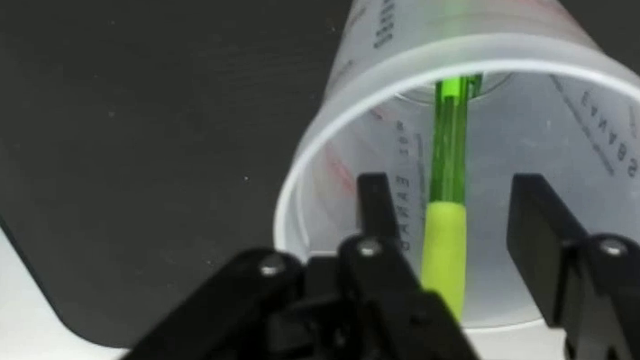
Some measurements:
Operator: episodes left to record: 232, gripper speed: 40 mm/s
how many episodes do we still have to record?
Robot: 232 episodes
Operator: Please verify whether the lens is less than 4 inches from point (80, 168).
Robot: nope
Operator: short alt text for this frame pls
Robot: Gripper over a green pen in a translucent cup
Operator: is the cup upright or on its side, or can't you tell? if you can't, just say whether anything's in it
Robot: I can't tell for sure how the cup is sitting, but there is something in it.
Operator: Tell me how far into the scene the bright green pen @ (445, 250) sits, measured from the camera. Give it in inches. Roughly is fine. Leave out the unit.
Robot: 6
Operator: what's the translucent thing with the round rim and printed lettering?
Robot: a plastic cup
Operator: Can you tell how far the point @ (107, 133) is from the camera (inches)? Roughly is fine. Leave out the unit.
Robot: 10
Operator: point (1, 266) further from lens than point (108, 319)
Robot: yep
